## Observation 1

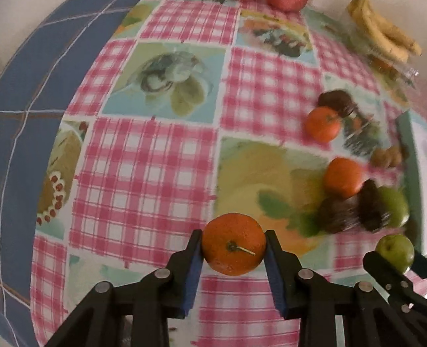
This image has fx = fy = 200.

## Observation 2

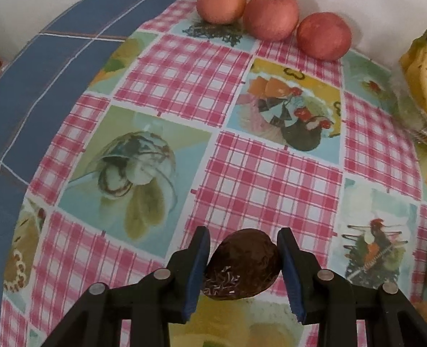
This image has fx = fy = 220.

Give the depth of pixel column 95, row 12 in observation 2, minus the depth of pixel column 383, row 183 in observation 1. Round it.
11 centimeters.
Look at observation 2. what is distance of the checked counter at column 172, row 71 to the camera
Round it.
22 centimeters.
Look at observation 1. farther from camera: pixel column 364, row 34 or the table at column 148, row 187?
Pixel column 364, row 34.
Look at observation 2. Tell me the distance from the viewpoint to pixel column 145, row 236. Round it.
17 centimeters.
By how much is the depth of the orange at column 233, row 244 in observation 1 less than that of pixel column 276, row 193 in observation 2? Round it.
9 centimeters.
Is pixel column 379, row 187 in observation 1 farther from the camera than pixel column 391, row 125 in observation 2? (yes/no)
No.
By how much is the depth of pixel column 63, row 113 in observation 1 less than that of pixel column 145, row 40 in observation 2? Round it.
7 centimeters.
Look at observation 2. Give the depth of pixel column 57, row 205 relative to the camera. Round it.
17 centimeters.
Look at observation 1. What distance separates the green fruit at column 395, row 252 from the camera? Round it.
10 centimeters.
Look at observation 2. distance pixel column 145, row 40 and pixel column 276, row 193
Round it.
25 centimeters.
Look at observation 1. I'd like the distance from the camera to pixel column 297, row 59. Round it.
22 centimeters.
